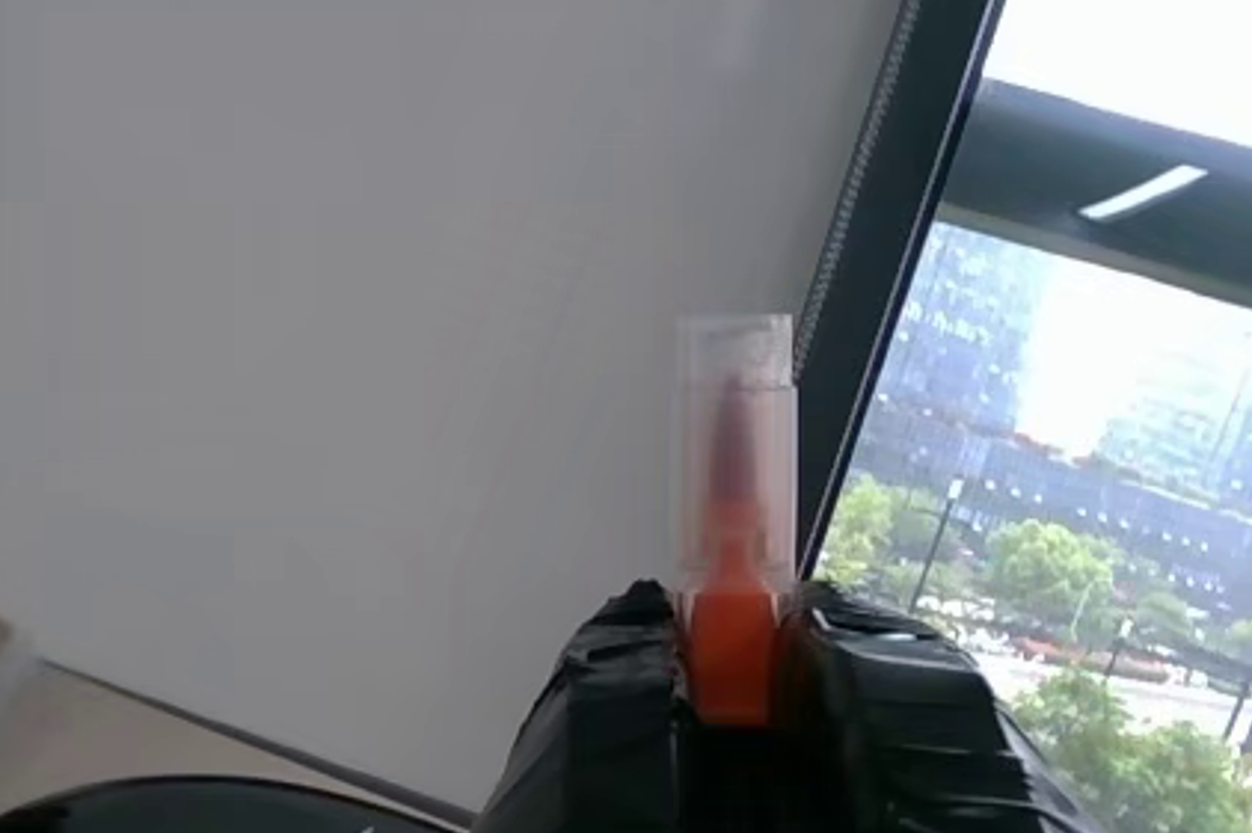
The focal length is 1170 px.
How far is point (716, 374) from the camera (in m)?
0.090
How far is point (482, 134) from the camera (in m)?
0.614
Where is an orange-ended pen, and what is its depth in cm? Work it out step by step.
Position in the image: (737, 357)
Edges: (737, 318), (737, 724)
Size in the image = 724 - 318 = 406 px
True size ≈ 3.1 cm
Depth = focal length × true size / size in the image = 1170 × 3.1 / 406 = 8.9 cm
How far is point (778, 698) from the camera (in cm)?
8.5
